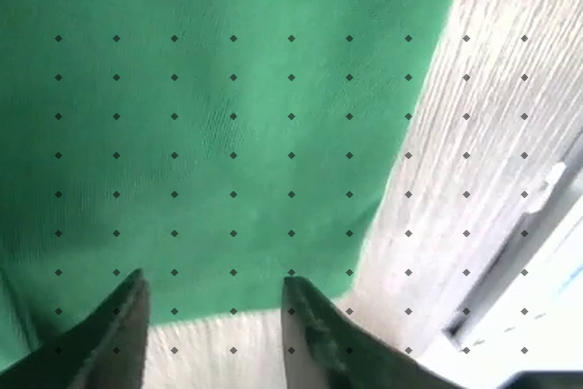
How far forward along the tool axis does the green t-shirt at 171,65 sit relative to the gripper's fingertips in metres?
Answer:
0.016 m
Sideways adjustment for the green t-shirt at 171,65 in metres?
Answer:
Left by 0.008 m
